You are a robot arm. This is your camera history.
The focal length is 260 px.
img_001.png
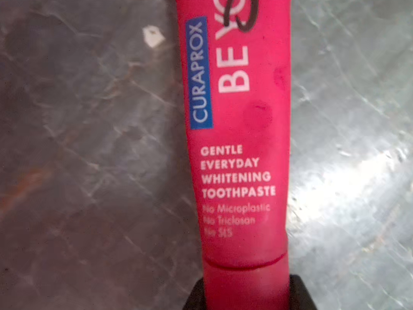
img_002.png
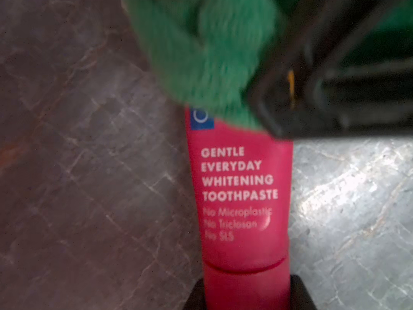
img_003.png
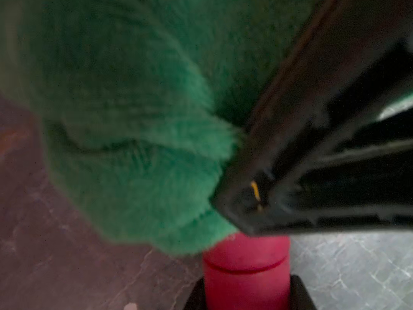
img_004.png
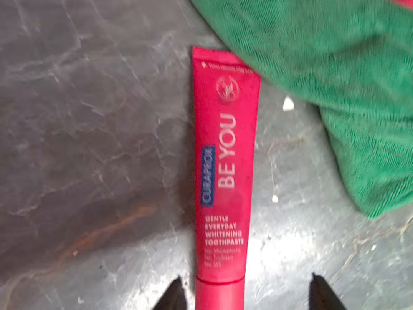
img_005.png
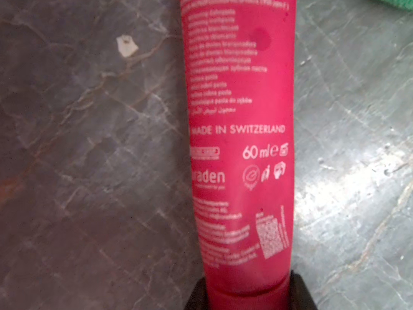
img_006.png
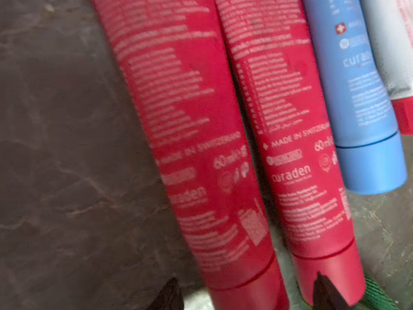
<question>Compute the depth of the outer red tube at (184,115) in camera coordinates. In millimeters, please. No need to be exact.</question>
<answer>It's 82 millimeters away.</answer>
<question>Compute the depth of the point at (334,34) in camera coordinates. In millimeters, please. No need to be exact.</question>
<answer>About 95 millimeters.</answer>
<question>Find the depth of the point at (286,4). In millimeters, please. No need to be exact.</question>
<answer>Estimated at 96 millimeters.</answer>
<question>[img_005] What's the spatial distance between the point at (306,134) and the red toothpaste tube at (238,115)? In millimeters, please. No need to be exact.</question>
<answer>~37 millimeters</answer>
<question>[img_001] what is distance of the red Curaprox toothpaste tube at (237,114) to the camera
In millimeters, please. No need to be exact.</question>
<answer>Approximately 78 millimeters.</answer>
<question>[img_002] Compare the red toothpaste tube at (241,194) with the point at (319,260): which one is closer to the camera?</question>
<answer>The red toothpaste tube at (241,194) is nearer the lens.</answer>
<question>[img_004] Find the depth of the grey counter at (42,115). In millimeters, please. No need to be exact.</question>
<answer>155 millimeters or so.</answer>
